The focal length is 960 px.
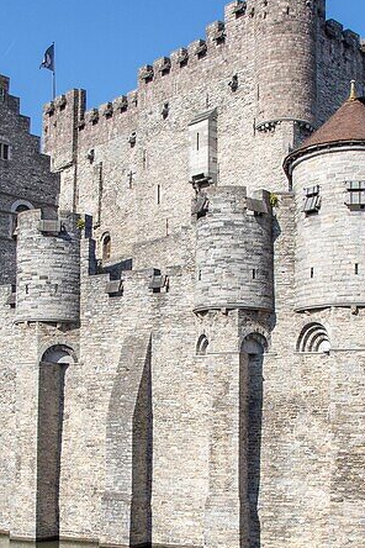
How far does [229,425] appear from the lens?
2574cm

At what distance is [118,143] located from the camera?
45.3 metres

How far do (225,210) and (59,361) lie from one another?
843cm

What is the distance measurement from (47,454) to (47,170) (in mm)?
20801

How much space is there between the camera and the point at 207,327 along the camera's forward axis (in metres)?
26.9

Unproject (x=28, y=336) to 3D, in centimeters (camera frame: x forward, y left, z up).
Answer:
(3132, 504, -204)

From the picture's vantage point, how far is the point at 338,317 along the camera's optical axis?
25.1 metres

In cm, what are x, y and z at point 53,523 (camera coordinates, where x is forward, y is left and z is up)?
(3056, 415, -803)

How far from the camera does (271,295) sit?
2693 centimetres

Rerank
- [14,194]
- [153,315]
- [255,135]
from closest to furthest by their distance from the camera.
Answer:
[153,315] < [255,135] < [14,194]

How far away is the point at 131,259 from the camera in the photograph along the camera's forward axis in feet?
136

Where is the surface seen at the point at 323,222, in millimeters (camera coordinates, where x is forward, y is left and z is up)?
(25741, -3774, 1365)

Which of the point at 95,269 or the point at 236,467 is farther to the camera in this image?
the point at 95,269

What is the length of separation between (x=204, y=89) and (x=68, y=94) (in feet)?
39.2

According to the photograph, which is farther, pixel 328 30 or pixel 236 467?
pixel 328 30

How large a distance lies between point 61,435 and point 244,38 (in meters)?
17.1

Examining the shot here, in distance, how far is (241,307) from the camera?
26.5 metres

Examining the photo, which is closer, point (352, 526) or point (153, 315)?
point (352, 526)

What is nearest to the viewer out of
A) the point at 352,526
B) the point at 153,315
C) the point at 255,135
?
the point at 352,526

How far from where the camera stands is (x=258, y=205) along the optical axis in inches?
1063

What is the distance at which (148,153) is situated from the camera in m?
43.2

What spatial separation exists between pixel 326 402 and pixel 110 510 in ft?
23.6

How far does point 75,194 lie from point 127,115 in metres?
5.24
